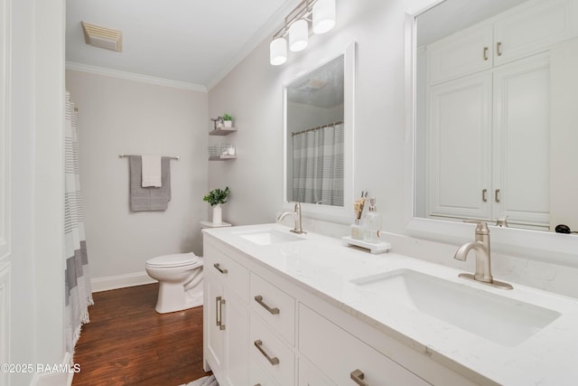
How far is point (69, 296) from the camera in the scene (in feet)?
6.42

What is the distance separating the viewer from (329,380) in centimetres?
74

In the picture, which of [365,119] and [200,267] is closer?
[365,119]

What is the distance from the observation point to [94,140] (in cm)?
310

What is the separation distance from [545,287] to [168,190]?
343 cm

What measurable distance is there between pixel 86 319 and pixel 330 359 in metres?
2.46

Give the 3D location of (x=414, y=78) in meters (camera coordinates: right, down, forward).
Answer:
(0.52, -0.48, 1.18)

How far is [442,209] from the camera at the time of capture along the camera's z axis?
1085mm

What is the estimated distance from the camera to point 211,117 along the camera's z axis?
11.8 feet

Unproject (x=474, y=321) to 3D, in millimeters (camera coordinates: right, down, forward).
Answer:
(512, 354, 784)

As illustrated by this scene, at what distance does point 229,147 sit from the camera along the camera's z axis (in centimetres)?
292

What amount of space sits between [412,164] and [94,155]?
10.7 ft

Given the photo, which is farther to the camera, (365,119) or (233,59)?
(233,59)

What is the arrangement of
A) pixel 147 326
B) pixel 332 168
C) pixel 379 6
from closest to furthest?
pixel 379 6
pixel 332 168
pixel 147 326

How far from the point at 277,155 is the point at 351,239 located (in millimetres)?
1070

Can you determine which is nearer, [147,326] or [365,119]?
[365,119]

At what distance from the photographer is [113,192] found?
3.20 metres

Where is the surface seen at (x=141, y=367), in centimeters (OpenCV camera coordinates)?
(-94, 111, 181)

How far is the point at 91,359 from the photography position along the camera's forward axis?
6.22 ft

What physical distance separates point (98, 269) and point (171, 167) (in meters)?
1.37

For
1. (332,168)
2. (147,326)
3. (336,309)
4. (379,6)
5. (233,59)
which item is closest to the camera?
(336,309)

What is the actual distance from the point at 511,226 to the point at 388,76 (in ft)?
2.59

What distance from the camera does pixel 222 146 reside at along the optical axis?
9.88 feet
